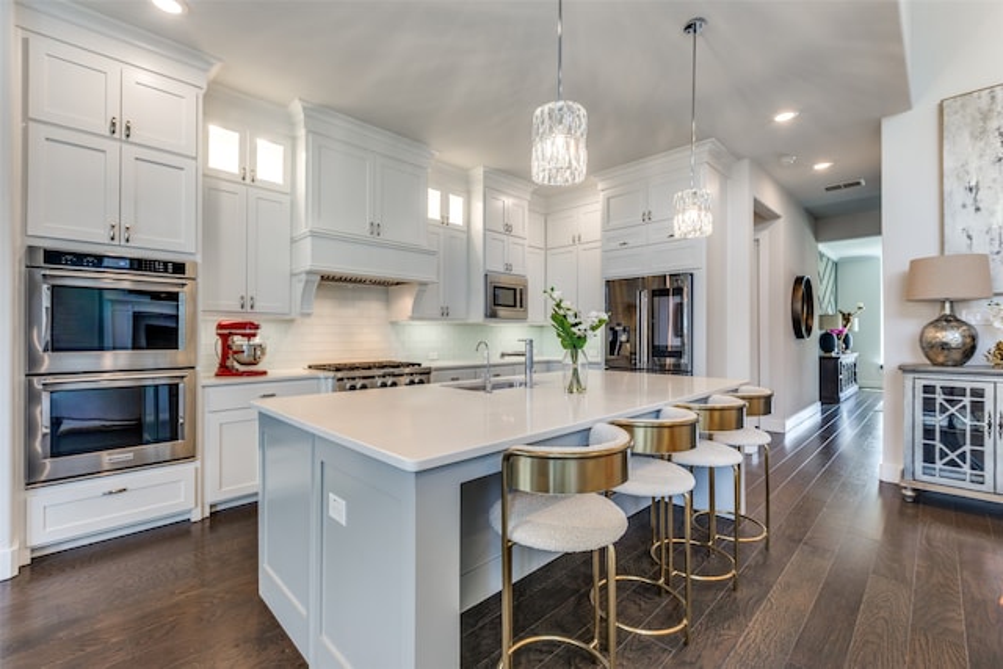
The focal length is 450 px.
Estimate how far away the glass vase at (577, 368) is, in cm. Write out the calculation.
Edge pixels: (576, 348), (575, 394)
Real span: about 24.6 cm
Span in the image = sqrt((576 - 575)^2 + (394 - 348)^2) = 46 px
Distance = focal length * real span / span in the image = 450 * 24.6 / 46 = 240.7 cm
